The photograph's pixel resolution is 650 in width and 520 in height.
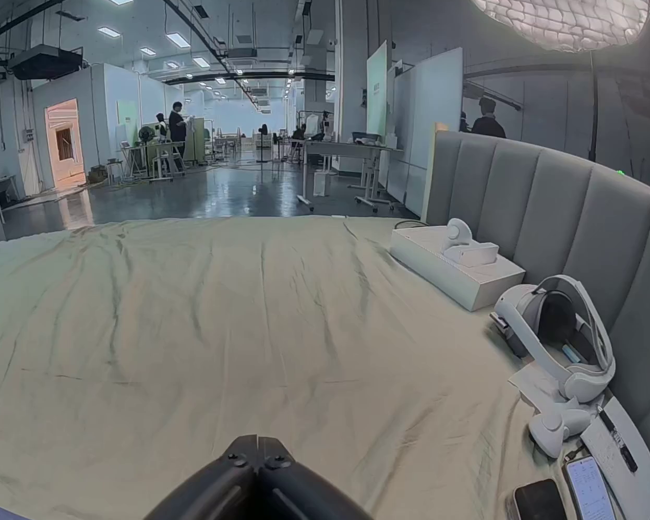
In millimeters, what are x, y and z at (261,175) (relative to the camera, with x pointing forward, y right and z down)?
(5244, -1097, -1562)

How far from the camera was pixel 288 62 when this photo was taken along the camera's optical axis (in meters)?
6.33

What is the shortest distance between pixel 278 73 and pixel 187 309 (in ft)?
24.02

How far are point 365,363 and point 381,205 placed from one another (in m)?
3.62

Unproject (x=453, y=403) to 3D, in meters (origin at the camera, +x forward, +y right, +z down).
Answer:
(0.337, 0.174, 0.172)

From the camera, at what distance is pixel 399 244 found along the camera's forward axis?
2.418 ft

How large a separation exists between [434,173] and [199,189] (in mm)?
3887

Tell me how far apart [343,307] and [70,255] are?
29.56 inches

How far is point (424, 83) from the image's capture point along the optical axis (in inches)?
115.77

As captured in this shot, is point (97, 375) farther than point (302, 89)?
No

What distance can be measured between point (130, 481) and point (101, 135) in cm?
760.4

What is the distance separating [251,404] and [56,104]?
850.7cm

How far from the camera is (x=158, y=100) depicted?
5.85 metres

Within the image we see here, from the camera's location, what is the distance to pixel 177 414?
0.862 ft

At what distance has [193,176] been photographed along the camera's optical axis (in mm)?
5187

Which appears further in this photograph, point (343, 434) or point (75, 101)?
point (75, 101)

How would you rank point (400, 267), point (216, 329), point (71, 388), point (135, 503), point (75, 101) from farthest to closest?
1. point (75, 101)
2. point (400, 267)
3. point (216, 329)
4. point (71, 388)
5. point (135, 503)

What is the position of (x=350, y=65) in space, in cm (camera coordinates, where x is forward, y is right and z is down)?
(525.7, 70.3, -386.3)

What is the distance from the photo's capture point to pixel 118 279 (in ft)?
1.70

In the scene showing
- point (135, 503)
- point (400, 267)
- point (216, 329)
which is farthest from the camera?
point (400, 267)

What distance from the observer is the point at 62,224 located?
2734 millimetres

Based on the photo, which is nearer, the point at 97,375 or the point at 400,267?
the point at 97,375

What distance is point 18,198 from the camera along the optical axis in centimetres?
434.2
